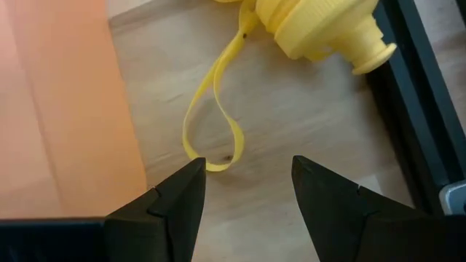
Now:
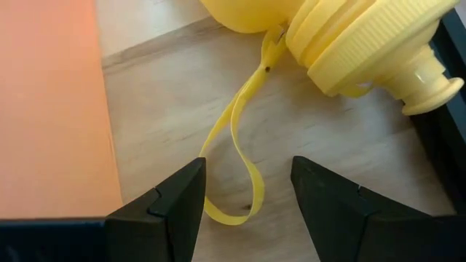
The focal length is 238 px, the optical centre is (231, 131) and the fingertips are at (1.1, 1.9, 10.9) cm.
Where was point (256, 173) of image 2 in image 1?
[238, 129]
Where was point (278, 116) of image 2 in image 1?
[254, 78]
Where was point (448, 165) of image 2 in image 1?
[393, 118]
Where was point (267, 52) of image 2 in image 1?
[244, 19]
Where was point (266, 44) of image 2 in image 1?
[242, 12]
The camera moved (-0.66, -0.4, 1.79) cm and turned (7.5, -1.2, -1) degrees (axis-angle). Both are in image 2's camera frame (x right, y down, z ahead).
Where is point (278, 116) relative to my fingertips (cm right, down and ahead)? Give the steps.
Same point in image 1: (254, 78)
Lens distortion: small
Without the rotation = (254, 78) rotated by (-7.5, 1.2, 1) degrees = (259, 110)
Parallax in x = 259 - 278 = -19 px
Pixels from centre = 259 - 231 = 28 px
Depth = (focal length * move right - pixels from centre * move ahead) / parallax = (238 * (-0.66) - 28 * 1.79) / (-19) = (-157.08 - 50.12) / (-19) = -207.2 / (-19) = 10.9 cm
Right of the camera = (x - centre x) * depth / focal length = (278 - 231) * 10.9 / 238 = 2.2 cm
Down from the camera = (y - centre y) * depth / focal length = (116 - 131) * 10.9 / 238 = -0.7 cm
Offset = (right, down, depth) - fingertips = (2.2, -0.7, 10.9) - (1.1, 1.9, 10.9) = (1.1, -2.6, 0.0) cm
Between the fingers? no
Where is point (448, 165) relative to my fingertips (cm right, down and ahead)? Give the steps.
Same point in image 1: (393, 118)
Lens distortion: small
Without the rotation = (393, 118) rotated by (-7.5, 1.2, 1) degrees = (401, 152)
Parallax in x = 401 - 448 = -47 px
Pixels from centre = 401 - 231 = 170 px
Depth = (focal length * move right - pixels from centre * move ahead) / parallax = (238 * (-0.66) - 170 * 1.79) / (-47) = (-157.08 - 304.3) / (-47) = -461.38 / (-47) = 9.8 cm
Right of the camera ~ 9.1 cm
Down from the camera ~ 1.4 cm
Offset = (right, down, depth) - fingertips = (9.1, 1.4, 9.8) - (1.1, 1.9, 10.9) = (8.0, -0.5, -1.1) cm
Between the fingers? no
